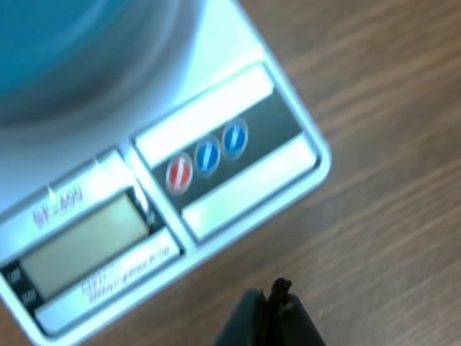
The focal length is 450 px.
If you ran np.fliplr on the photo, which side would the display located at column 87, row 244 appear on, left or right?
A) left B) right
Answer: B
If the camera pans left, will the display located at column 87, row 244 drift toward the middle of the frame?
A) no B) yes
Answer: B
